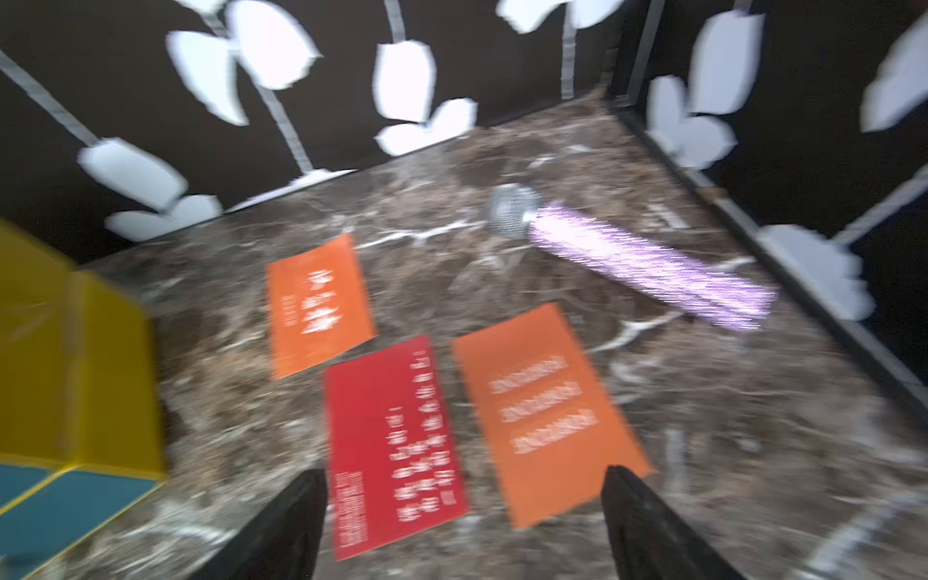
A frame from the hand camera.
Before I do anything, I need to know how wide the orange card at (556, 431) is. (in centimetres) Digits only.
10.0
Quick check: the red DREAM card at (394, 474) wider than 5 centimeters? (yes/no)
yes
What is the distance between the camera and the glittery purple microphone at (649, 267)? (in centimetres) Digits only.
27.7
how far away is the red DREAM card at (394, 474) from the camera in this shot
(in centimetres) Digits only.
24.8
